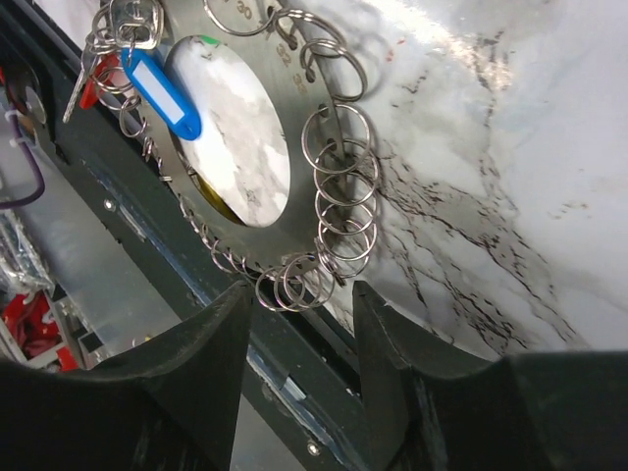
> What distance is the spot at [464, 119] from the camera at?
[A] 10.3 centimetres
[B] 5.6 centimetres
[A] 10.3 centimetres
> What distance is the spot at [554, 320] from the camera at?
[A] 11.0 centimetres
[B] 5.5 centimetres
[A] 11.0 centimetres
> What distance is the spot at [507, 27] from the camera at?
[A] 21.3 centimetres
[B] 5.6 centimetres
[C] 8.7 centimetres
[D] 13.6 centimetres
[C] 8.7 centimetres
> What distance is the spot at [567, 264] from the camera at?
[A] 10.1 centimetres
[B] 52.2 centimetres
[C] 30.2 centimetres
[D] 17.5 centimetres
[A] 10.1 centimetres
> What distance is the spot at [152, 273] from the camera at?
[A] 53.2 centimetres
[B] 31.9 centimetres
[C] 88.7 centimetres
[B] 31.9 centimetres
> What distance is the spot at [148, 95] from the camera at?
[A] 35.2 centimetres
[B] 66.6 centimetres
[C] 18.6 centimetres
[C] 18.6 centimetres
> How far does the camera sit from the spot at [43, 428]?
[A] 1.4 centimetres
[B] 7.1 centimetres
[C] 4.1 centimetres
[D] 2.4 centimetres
[C] 4.1 centimetres
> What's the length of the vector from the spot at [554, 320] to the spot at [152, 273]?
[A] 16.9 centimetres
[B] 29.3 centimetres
[B] 29.3 centimetres
